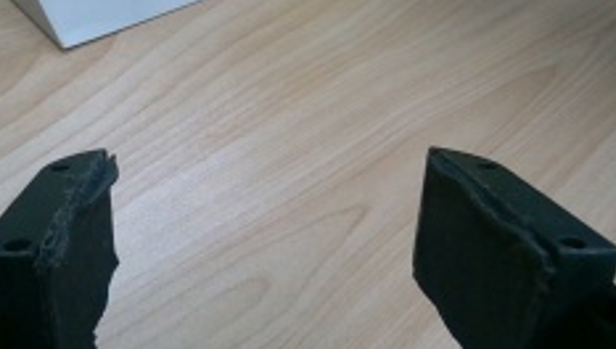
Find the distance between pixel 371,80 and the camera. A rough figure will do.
It's about 25 cm away.
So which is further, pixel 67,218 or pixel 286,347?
The more distant is pixel 286,347.
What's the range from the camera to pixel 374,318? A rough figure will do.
Around 18 cm.
